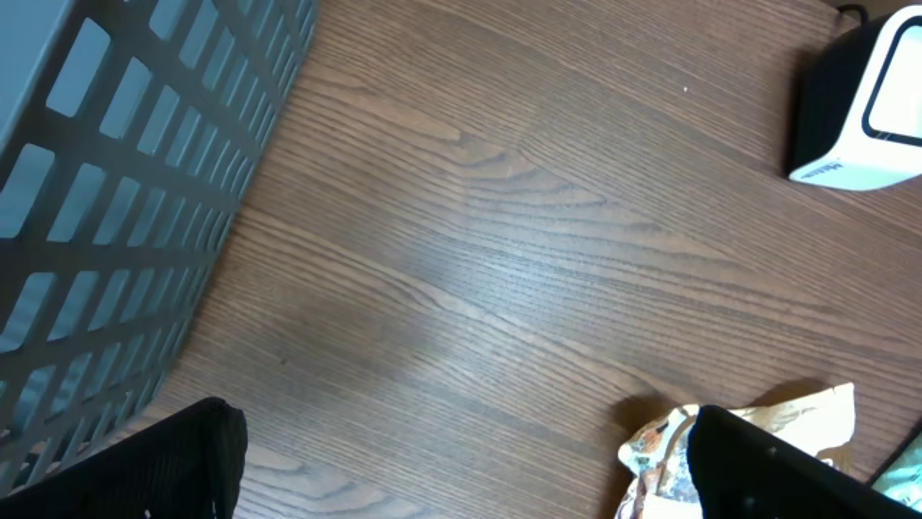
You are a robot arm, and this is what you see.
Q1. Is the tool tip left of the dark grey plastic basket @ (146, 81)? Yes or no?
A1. No

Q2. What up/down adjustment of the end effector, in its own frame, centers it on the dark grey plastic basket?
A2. Estimate: 5.8 cm up.

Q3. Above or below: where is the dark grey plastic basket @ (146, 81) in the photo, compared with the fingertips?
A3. The dark grey plastic basket @ (146, 81) appears above the fingertips in the photo.

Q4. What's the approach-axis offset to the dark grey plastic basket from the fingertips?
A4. Approx. 9.9 cm.

